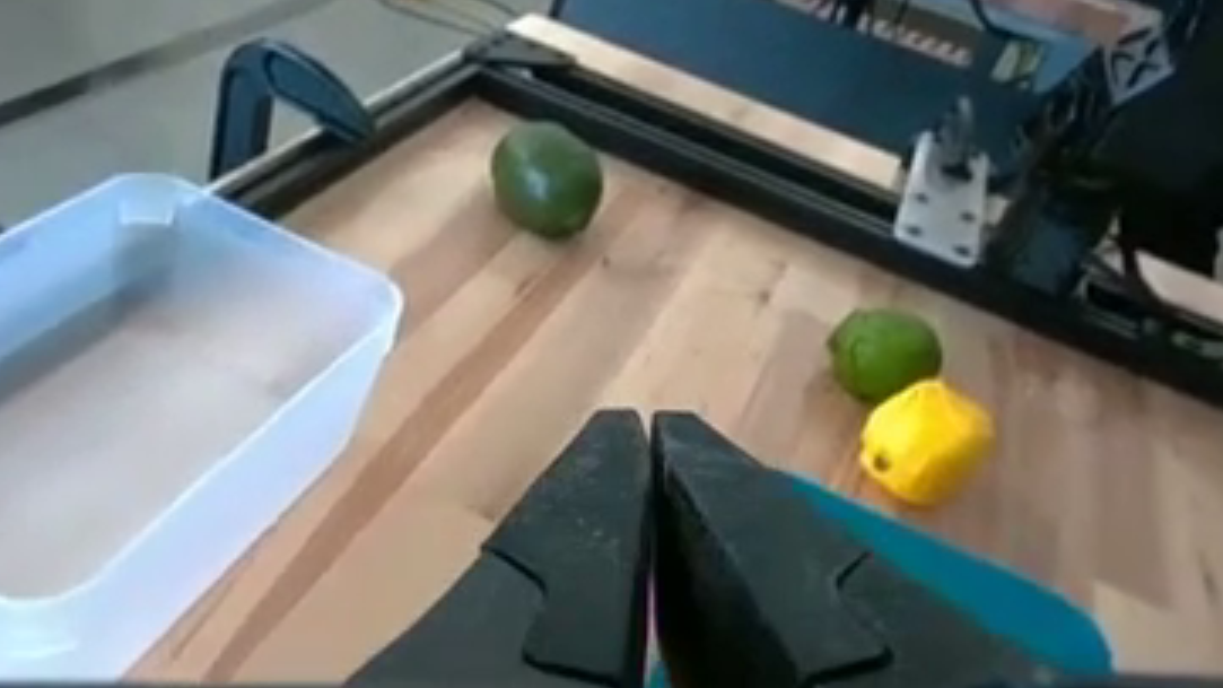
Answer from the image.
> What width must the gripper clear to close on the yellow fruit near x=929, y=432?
I'd estimate 0.054 meters.
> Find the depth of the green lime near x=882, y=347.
Roughly 0.524 meters.
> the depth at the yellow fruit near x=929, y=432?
0.460 meters.
